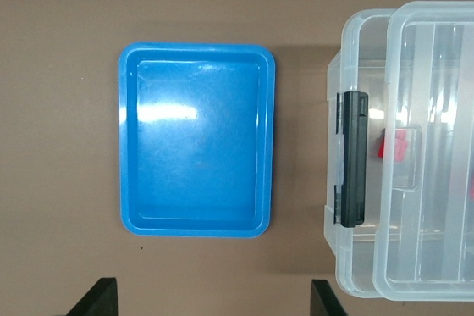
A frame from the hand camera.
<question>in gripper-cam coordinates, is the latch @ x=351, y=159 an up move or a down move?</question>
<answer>Up.</answer>
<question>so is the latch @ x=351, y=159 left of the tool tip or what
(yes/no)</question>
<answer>No.</answer>
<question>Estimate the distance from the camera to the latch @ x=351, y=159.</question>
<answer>About 434 mm.</answer>
